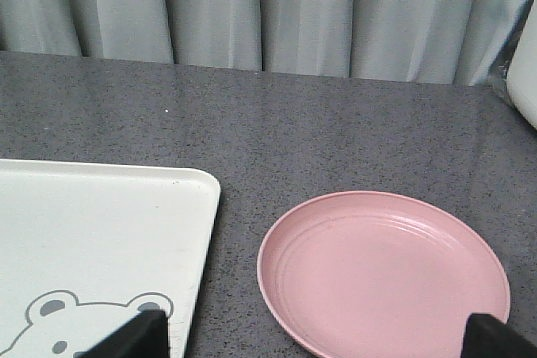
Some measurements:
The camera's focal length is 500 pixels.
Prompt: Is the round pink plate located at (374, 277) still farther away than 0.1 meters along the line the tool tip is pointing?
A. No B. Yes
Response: B.

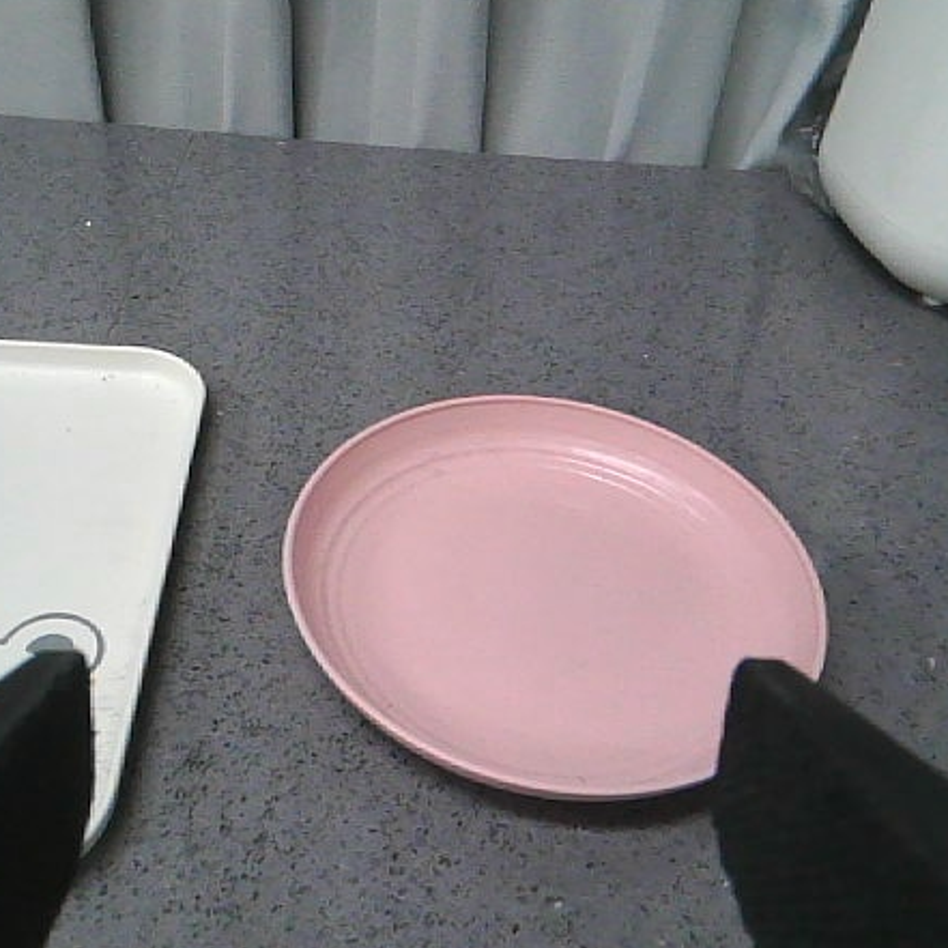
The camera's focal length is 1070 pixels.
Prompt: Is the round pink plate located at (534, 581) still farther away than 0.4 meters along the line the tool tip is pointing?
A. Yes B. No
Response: B.

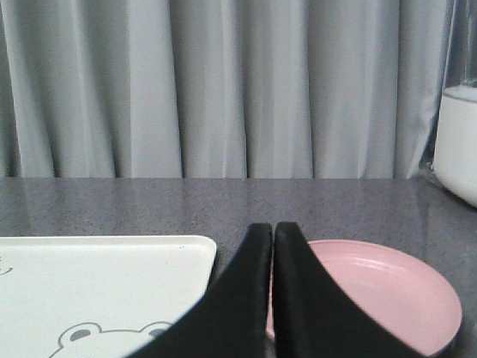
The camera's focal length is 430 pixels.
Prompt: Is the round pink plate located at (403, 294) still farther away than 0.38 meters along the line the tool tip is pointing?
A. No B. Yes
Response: A.

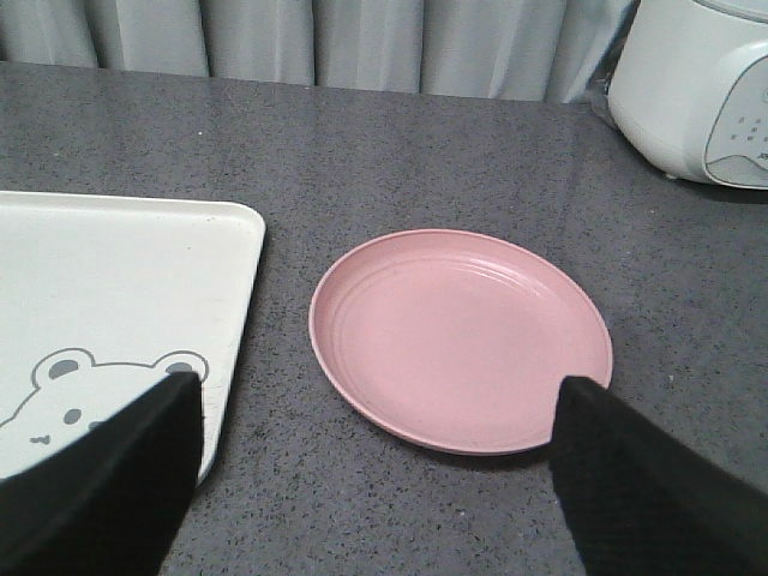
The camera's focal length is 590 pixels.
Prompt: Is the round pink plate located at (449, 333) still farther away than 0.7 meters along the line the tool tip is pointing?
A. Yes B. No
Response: B.

